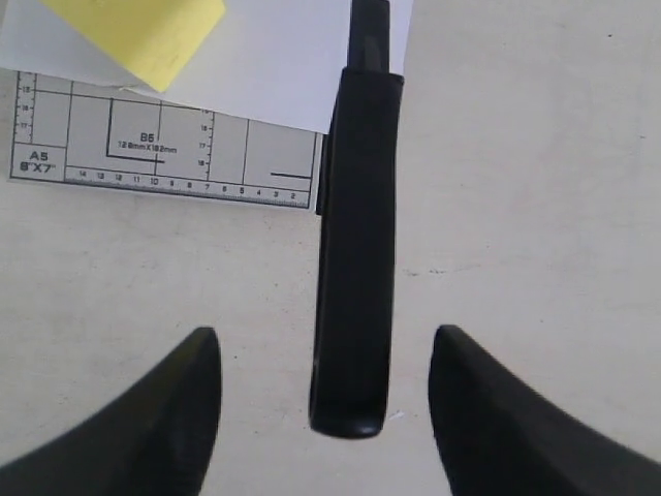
- Report the depth value at the point at (92, 242). Give it in cm. Answer in a sentence.
- The distance between the camera and the point at (92, 242) comes out to 33.5 cm.
- The point at (222, 433) is it farther from camera than the point at (301, 102)? True or false?
- True.
- the point at (407, 225) vs the point at (380, 368), which is further away
Answer in a sentence.
- In terms of distance to the camera, between the point at (407, 225) and the point at (380, 368) the larger belongs to the point at (407, 225).
- How much depth separates the point at (323, 326) from the point at (67, 430)? Give it in cm. Answer in a sentence.
- The difference in camera distance, the point at (67, 430) minus the point at (323, 326), is 21.8 cm.
- Not the pixel distance, the real one: how far is the point at (92, 242) from the point at (222, 433)? Give it in cm. Answer in a sentence.
- Taking depth into account, the point at (92, 242) and the point at (222, 433) are 15.4 cm apart.
